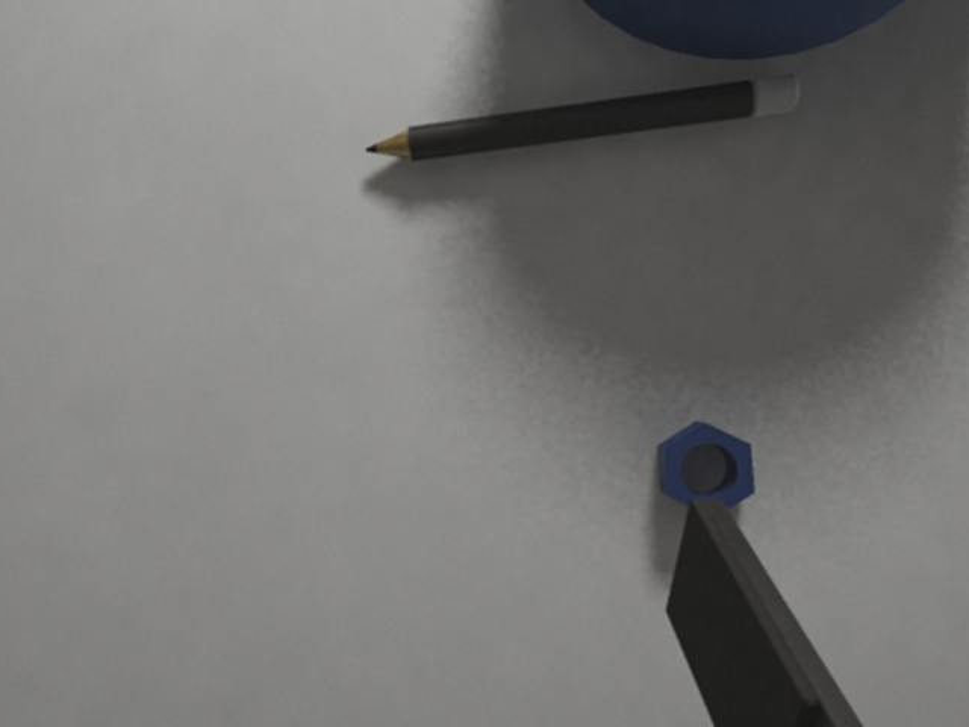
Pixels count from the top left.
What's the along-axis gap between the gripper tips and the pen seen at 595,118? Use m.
0.104 metres from the fingertips.
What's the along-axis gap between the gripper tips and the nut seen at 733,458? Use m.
0.061 metres from the fingertips.
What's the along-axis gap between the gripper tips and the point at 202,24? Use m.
0.141 metres from the fingertips.
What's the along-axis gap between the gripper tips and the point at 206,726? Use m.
0.053 metres from the fingertips.
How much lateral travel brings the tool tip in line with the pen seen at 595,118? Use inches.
2.3 inches right, roughly.
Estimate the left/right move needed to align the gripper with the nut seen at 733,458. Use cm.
Close to 8.7 centimetres right.
